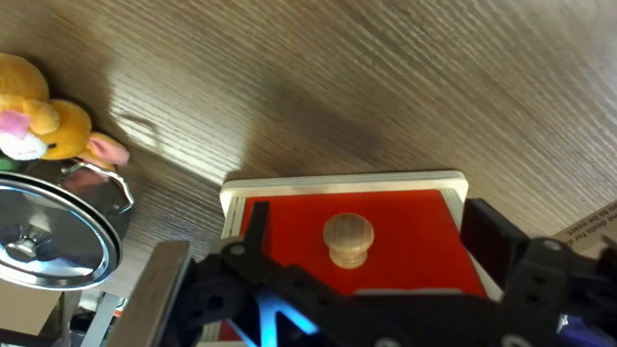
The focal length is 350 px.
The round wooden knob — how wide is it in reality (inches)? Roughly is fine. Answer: 1 inch.
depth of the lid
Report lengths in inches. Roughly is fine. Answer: 8 inches.
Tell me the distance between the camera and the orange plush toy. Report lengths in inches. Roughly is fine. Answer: 7 inches.
